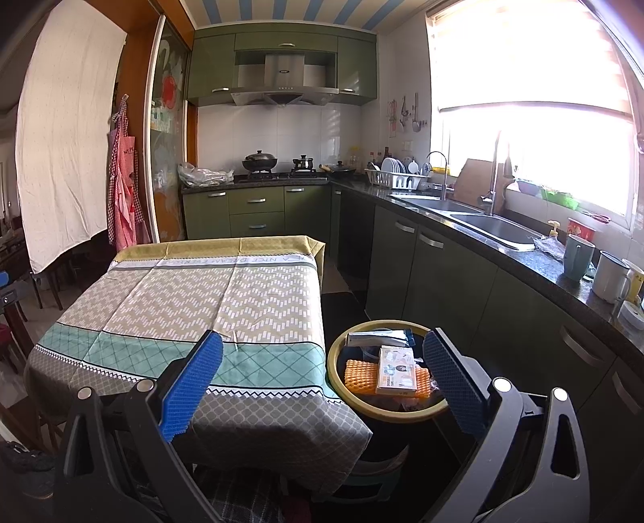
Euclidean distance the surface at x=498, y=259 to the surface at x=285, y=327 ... 0.53 m
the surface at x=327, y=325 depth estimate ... 1.45 m
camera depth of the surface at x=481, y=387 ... 0.06 m
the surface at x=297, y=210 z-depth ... 2.06 m
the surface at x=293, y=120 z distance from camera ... 2.19 m
